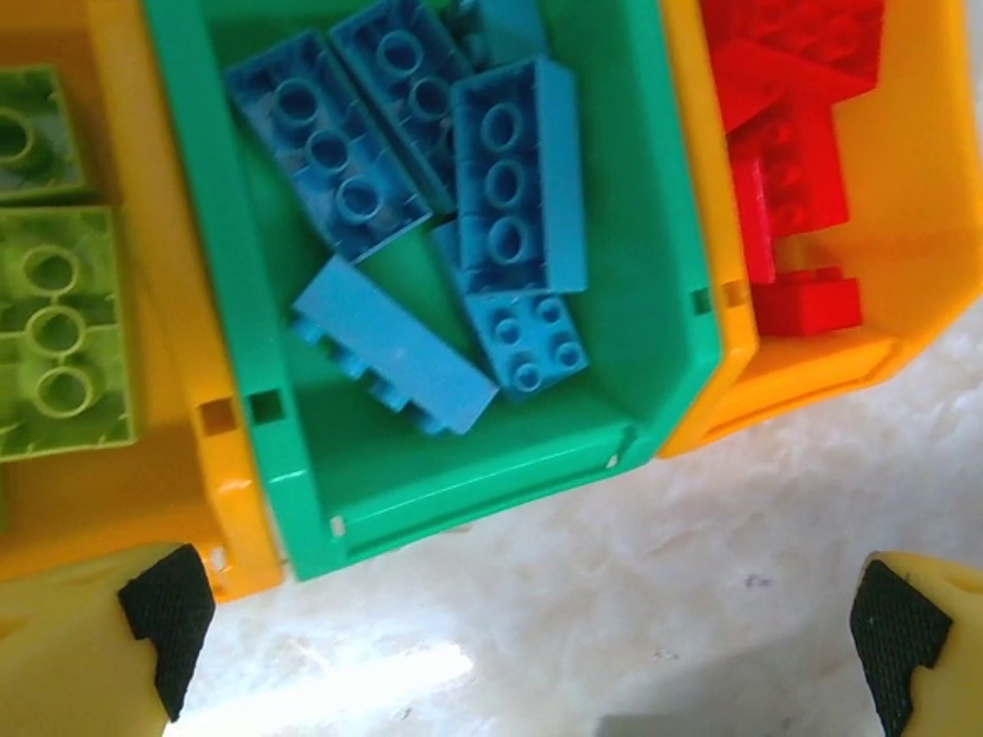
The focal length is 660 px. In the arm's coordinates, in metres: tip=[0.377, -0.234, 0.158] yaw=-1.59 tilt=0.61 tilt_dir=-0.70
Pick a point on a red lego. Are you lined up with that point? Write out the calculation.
Red lego: at (789, 25)
Spot straight below the gripper: (380, 461)
Error right in the image: about 0.131 m
Error up in the image: about 0.142 m
Image right, in the arm's axes = (cos(yaw), sin(yaw)) = (cos(-1.59), sin(-1.59)) = (-0.019, -1.000)
Image up, in the arm's axes = (-sin(yaw), cos(yaw)) = (1.000, -0.019)
Move = error right * image right + error up * image up = 0.131 * (-0.019, -1.000) + 0.142 * (1.000, -0.019) = (0.140, -0.134) m
Target = tip + move = (0.377, -0.234) + (0.140, -0.134) = (0.517, -0.368) m
Length of the move = sqrt(0.140^2 + (-0.134)^2) = 0.194 m
Lined up (within 0.02 m)? 0.194 >= 0.02, so no
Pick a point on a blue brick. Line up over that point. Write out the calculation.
Blue brick: at (402, 54)
Spot straight below the gripper: (380, 461)
Error right in the image: about 0.009 m
Error up in the image: about 0.124 m
Image right, in the arm's axes = (cos(yaw), sin(yaw)) = (cos(-1.59), sin(-1.59)) = (-0.019, -1.000)
Image up, in the arm's axes = (-sin(yaw), cos(yaw)) = (1.000, -0.019)
Move = error right * image right + error up * image up = 0.009 * (-0.019, -1.000) + 0.124 * (1.000, -0.019) = (0.124, -0.011) m
Target = tip + move = (0.377, -0.234) + (0.124, -0.011) = (0.501, -0.245) m
Length of the move = sqrt(0.124^2 + (-0.011)^2) = 0.124 m
Lined up already (within 0.02 m)? 0.124 >= 0.02, so no
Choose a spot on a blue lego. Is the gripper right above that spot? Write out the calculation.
Blue lego: at (293, 92)
Spot straight below the gripper: (380, 461)
Error right in the image: about -0.024 m
Error up in the image: about 0.107 m
Image right, in the arm's axes = (cos(yaw), sin(yaw)) = (cos(-1.59), sin(-1.59)) = (-0.019, -1.000)
Image up, in the arm's axes = (-sin(yaw), cos(yaw)) = (1.000, -0.019)
Move = error right * image right + error up * image up = -0.024 * (-0.019, -1.000) + 0.107 * (1.000, -0.019) = (0.107, 0.022) m
Target = tip + move = (0.377, -0.234) + (0.107, 0.022) = (0.484, -0.212) m
Length of the move = sqrt(0.107^2 + 0.022^2) = 0.109 m
Lined up (within 0.02 m)? 0.109 >= 0.02, so no
